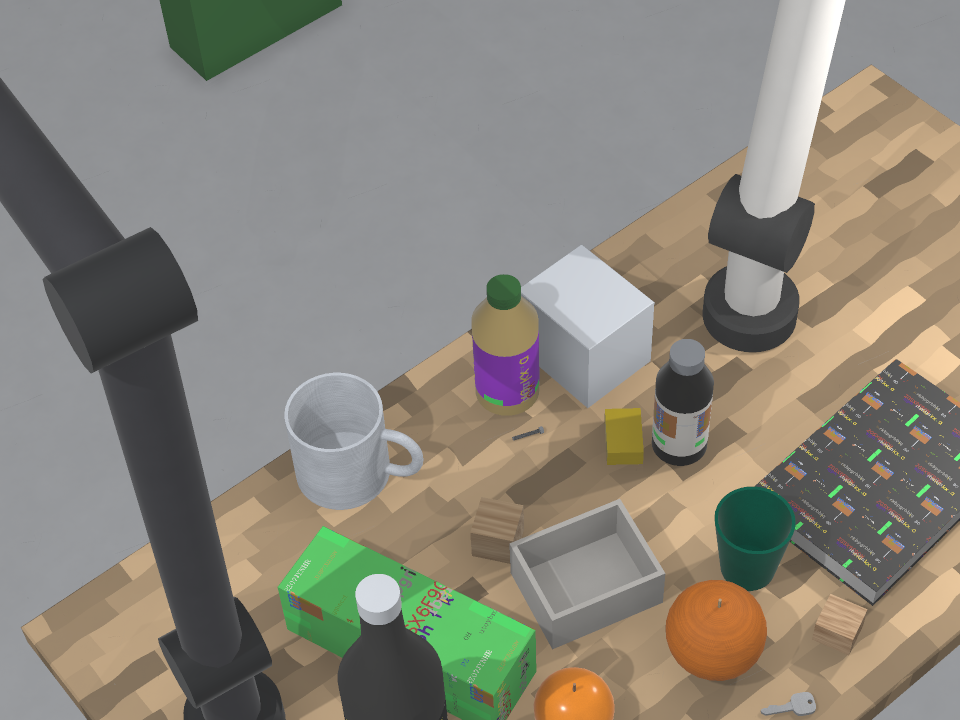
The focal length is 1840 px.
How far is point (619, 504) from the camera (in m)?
1.576
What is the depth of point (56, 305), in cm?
103.8
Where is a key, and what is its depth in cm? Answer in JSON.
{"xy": [794, 705], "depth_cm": 150.3}
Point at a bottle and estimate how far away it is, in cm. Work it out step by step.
Position in the image: (682, 405)
Endpoints: (654, 399), (711, 405)
Size in the image = √((711 - 654)² + (405 - 399)²) = 57 px
Real size ≈ 5.0 cm
Depth = focal length · real size / size in the image = 1840 · 5.0 / 57 = 161.4 cm
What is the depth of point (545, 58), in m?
3.111
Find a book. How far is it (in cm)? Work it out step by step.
Position in the image: (876, 481)
Endpoints: (825, 422), (940, 539)
Size in the image = √((940 - 825)² + (539 - 422)²) = 164 px
Real size ≈ 14.5 cm
Depth = focal length · real size / size in the image = 1840 · 14.5 / 164 = 162.7 cm
